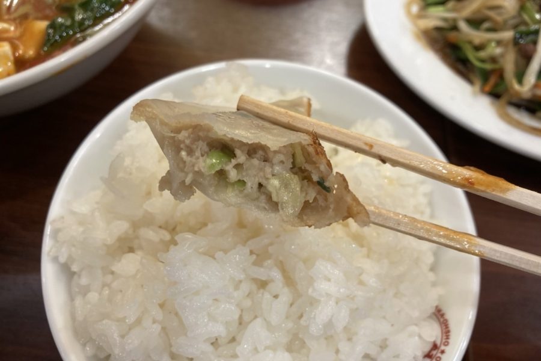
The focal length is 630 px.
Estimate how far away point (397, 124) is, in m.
0.198
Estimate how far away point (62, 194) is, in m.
0.178
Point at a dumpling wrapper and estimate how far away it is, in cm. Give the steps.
Position in the image: (248, 162)
Opposite edges: (131, 115), (367, 213)
Size in the image = sqrt((367 - 131)^2 + (213 - 115)^2) = 256 px
True size: about 6.0 cm
Depth = focal length * true size / size in the image = 630 * 6.0 / 256 = 14.8 cm
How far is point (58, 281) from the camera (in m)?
0.168
